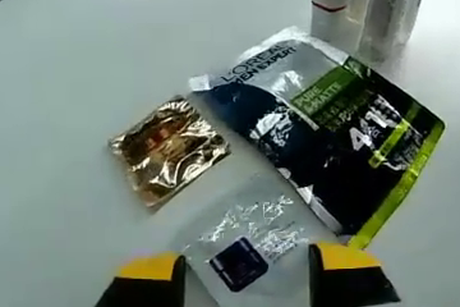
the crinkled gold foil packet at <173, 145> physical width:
0.062 m.
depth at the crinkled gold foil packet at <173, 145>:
0.169 m.
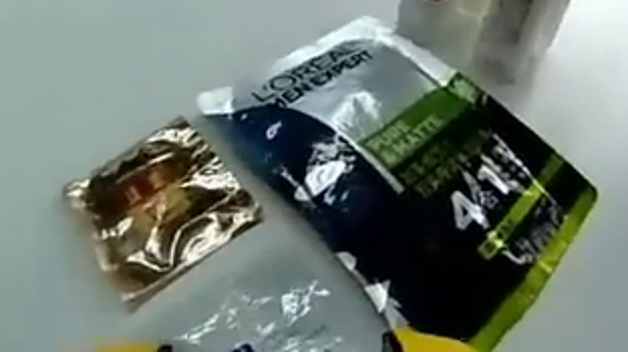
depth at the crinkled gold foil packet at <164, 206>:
0.164 m.
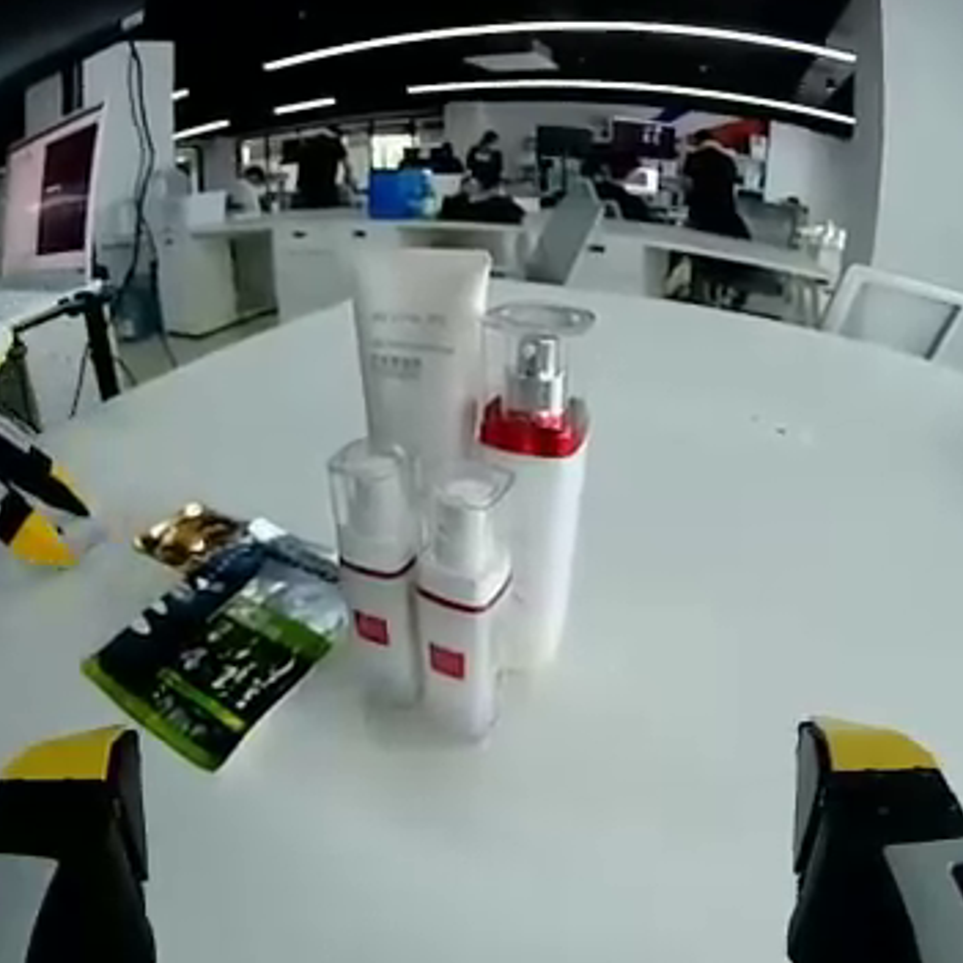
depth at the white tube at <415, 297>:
0.215 m.
